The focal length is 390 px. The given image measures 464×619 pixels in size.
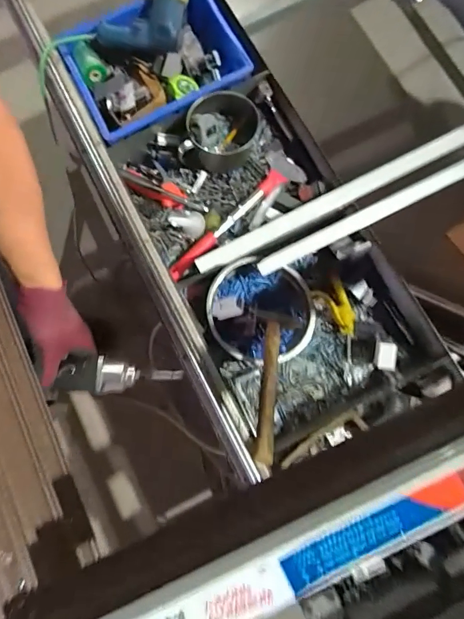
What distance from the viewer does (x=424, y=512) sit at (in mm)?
275

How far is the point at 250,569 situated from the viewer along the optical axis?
26.2cm

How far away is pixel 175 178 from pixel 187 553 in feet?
2.41

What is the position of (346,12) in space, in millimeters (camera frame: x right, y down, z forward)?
(461, -1208, 1570)

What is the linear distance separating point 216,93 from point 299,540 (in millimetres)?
789

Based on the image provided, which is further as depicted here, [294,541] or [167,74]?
[167,74]

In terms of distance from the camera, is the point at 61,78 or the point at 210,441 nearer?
the point at 61,78

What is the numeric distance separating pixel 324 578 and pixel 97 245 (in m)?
1.20

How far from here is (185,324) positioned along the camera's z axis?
24.53 inches

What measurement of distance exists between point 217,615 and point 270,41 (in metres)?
2.06

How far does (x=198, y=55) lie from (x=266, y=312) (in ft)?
1.98

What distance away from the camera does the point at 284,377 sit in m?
0.84

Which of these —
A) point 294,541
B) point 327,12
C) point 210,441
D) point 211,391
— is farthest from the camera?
point 327,12

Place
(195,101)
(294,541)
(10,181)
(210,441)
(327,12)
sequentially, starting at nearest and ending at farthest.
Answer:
(294,541) → (10,181) → (195,101) → (210,441) → (327,12)

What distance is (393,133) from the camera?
141.6cm

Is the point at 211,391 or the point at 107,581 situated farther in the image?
the point at 211,391

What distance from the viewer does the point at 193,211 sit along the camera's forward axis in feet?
2.71

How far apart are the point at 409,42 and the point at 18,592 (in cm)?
197.9

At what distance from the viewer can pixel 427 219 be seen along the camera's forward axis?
1310 mm

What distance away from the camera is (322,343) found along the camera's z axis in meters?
0.85

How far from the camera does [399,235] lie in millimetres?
1348

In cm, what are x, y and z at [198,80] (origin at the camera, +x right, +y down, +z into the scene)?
(-7.4, -50.1, 81.6)

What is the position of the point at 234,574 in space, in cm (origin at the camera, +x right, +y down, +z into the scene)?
(-0.1, 16.4, 26.1)
